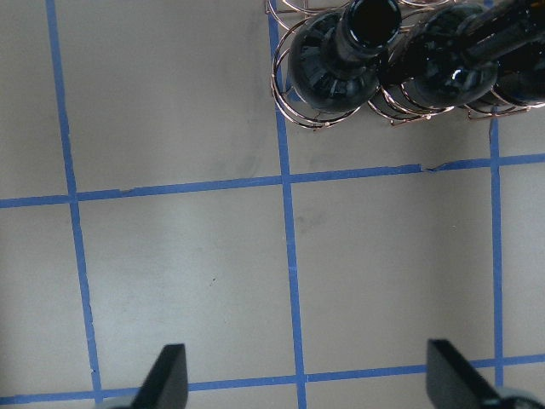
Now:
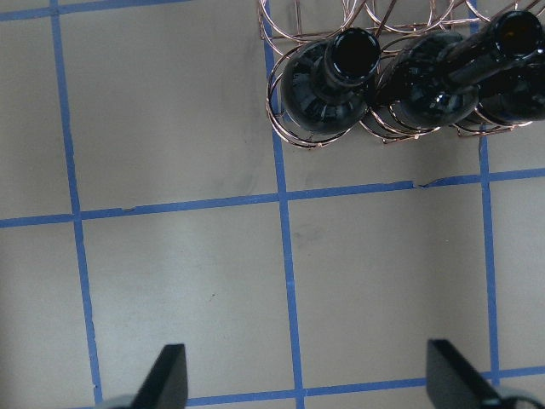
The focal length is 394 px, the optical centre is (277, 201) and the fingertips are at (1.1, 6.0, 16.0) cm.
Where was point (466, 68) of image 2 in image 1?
[487, 42]
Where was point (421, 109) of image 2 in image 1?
[435, 86]
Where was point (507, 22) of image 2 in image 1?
out of view
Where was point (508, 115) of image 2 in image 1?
[525, 95]
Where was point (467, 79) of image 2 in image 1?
[487, 54]
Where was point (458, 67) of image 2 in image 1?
[479, 41]
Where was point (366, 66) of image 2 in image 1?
[385, 34]
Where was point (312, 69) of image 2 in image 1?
[322, 41]
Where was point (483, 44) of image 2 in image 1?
[509, 15]
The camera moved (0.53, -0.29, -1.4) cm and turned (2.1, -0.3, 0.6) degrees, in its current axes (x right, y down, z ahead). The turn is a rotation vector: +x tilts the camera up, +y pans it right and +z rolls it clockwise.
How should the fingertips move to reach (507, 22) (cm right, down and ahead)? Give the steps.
In image 1: out of view, so can't triangulate
Depth ≈ 20.4 cm
Right of the camera ≈ 12.0 cm
Down from the camera ≈ -9.4 cm
Offset = (right, down, depth) − fingertips = (12.0, -9.4, 20.4) − (1.1, 6.0, 16.0) = (10.9, -15.4, 4.4) cm
Between the fingers? no
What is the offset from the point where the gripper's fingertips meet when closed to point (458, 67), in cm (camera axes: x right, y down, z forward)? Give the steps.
In image 1: (479, 41)
Lens distortion: small
Without the rotation = (479, 41) rotated by (-2.1, 0.3, -0.6) degrees = (477, 55)
Shift in x = 477 − 458 = 19 px
Pixels from centre = 477 − 277 = 200 px
Depth = (focal length × move right − pixels from centre × move ahead) ÷ shift = (394 × 0.53 − 200 × (-1.4)) ÷ 19 = (208.82 − (-280)) ÷ 19 = 488.82 ÷ 19 = 25.7 cm
Right of the camera = (x − centre x) × depth ÷ focal length = (458 − 277) × 25.7 ÷ 394 = 11.8 cm
Down from the camera = (y − centre y) × depth ÷ focal length = (67 − 201) × 25.7 ÷ 394 = -8.7 cm
Offset = (right, down, depth) − fingertips = (11.8, -8.7, 25.7) − (1.1, 6.0, 16.0) = (10.7, -14.7, 9.7) cm
Between the fingers? no
